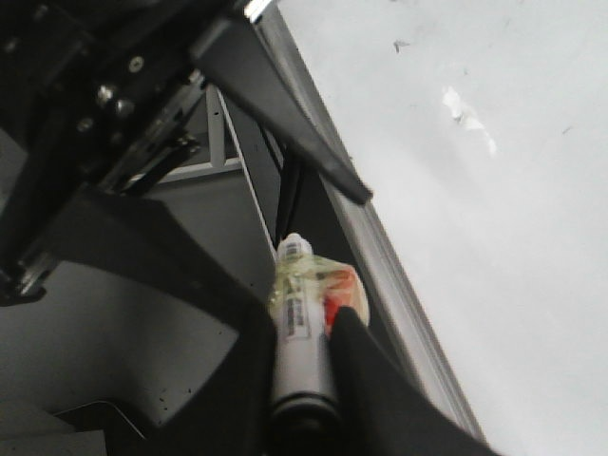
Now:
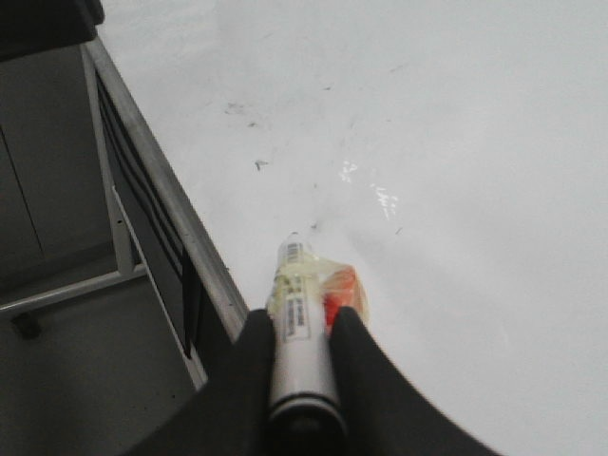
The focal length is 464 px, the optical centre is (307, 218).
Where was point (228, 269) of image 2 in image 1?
[351, 158]
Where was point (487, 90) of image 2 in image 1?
out of view
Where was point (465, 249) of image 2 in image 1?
out of view
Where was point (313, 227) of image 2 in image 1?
[457, 119]
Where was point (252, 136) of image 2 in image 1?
[393, 12]
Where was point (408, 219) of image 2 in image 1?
[581, 118]
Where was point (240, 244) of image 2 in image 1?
[367, 132]
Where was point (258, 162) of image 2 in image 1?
[398, 43]
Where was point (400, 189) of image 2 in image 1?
[577, 81]
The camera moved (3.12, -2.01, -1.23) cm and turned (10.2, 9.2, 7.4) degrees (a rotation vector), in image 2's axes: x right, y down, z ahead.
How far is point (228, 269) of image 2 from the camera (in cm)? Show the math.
Match in image 1: (351, 158)
Lens distortion: small
Corrected for the turn = (351, 158) rotated by (-10.2, -9.2, -7.4) degrees = (274, 241)
Shift in x = 274 - 228 = 46 px
Pixels from centre = 274 - 307 = -33 px
Depth = (focal length * move right - pixels from centre * move ahead) / shift = (464 * 3.12 - (-33) * (-1.23)) / 46 = (1447.68 - 40.59) / 46 = 1407.09 / 46 = 30.6 cm
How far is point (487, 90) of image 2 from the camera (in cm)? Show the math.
Match in image 1: out of view, so can't triangulate
Depth ~ 24.7 cm
